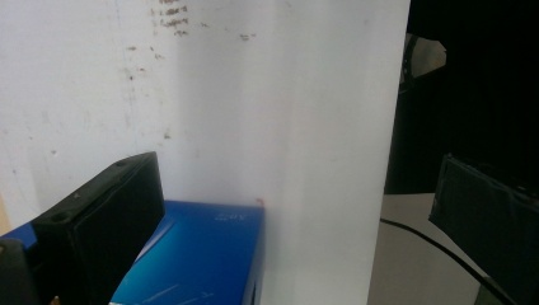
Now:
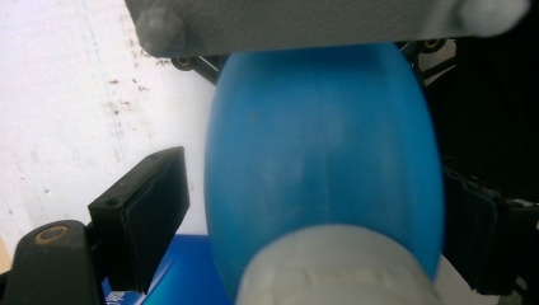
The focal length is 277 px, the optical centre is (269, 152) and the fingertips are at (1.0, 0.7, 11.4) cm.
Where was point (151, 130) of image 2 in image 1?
[163, 97]
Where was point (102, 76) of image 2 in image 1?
[121, 42]
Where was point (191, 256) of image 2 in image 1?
[191, 219]
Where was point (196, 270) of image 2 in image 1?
[197, 230]
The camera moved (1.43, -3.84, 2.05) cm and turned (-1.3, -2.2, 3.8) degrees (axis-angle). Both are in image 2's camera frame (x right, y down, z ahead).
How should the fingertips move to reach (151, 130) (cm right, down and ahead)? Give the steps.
In image 1: (163, 97)
Lens distortion: small
With the camera's turn undone = (163, 97) rotated by (1.3, 2.2, -3.8) degrees = (171, 98)
Shift in y = 98 − 130 = -32 px
Pixels from centre = 98 − 152 = -54 px
Depth = (focal length × move down − pixels from centre × move ahead) ÷ shift = (277 × (-3.84) − (-54) × 2.05) ÷ (-32) = (-1063.68 − (-110.7)) ÷ (-32) = -952.98 ÷ (-32) = 29.8 cm
Right of the camera = (x − centre x) × depth ÷ focal length = (151 − 269) × 29.8 ÷ 277 = -12.7 cm
Down from the camera = (y − centre y) × depth ÷ focal length = (130 − 152) × 29.8 ÷ 277 = -2.4 cm
Offset = (right, down, depth) − fingertips = (-12.7, -2.4, 29.8) − (1.0, 0.7, 11.4) = (-13.7, -3.1, 18.4) cm
Would the fingertips close on that exact spot? no
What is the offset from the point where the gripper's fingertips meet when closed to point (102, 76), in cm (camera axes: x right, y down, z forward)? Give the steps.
In image 1: (121, 42)
Lens distortion: small
With the camera's turn undone = (121, 42) rotated by (1.3, 2.2, -3.8) degrees = (126, 47)
Shift in y = 47 − 76 = -29 px
Pixels from centre = 47 − 152 = -105 px
Depth = (focal length × move down − pixels from centre × move ahead) ÷ shift = (277 × (-3.84) − (-105) × 2.05) ÷ (-29) = (-1063.68 − (-215.25)) ÷ (-29) = -848.43 ÷ (-29) = 29.3 cm
Right of the camera ≈ -17.9 cm
Down from the camera ≈ -8.2 cm
Offset = (right, down, depth) − fingertips = (-17.9, -8.2, 29.3) − (1.0, 0.7, 11.4) = (-18.9, -8.9, 17.9) cm
Would the fingertips close on that exact spot? no
